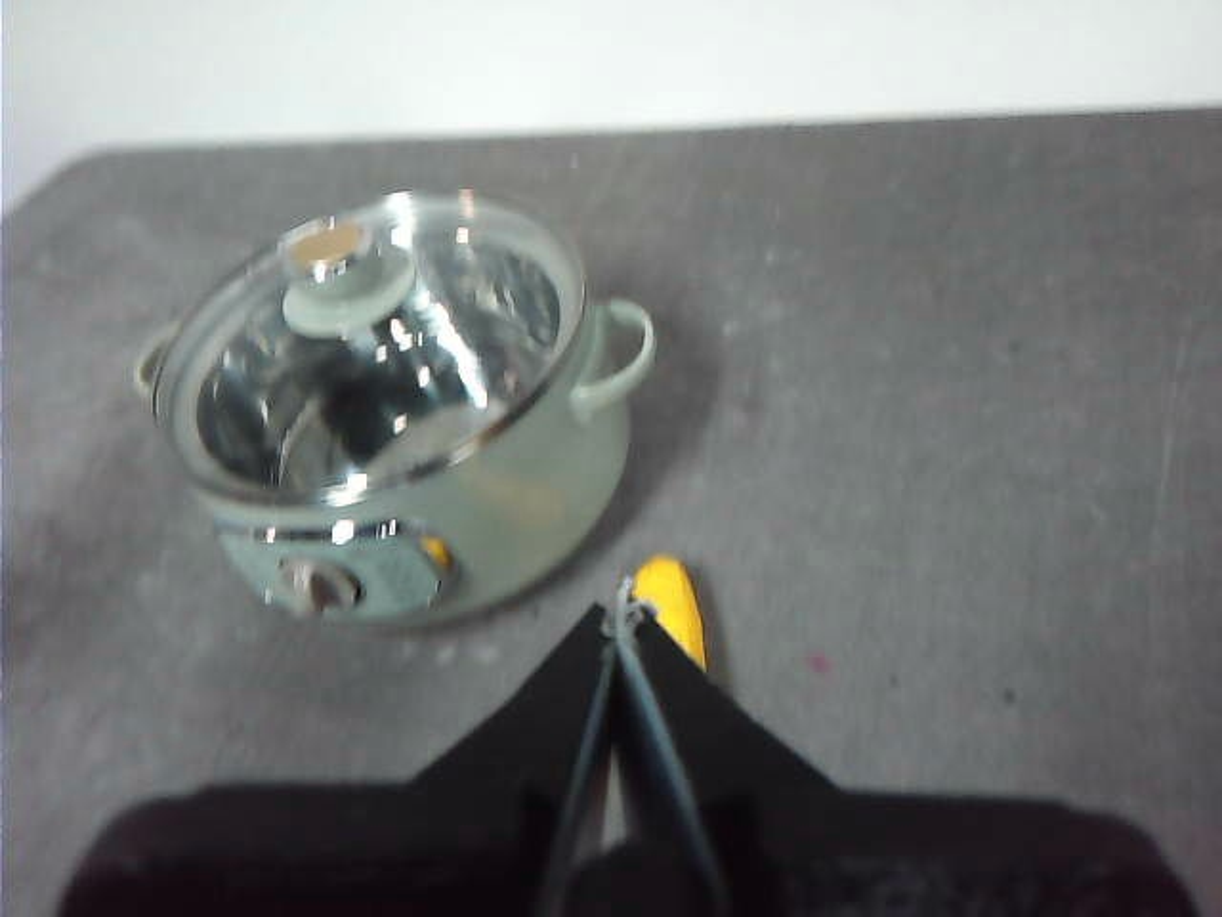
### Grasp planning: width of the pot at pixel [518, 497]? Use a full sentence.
The pot at pixel [518, 497] is approximately 0.23 m in width.

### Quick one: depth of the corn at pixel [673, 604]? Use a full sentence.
Seen from the camera, the corn at pixel [673, 604] lies at a depth of 0.44 m.

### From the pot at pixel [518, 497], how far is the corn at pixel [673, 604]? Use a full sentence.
The distance separating the pot at pixel [518, 497] and the corn at pixel [673, 604] is roughly 0.10 m.

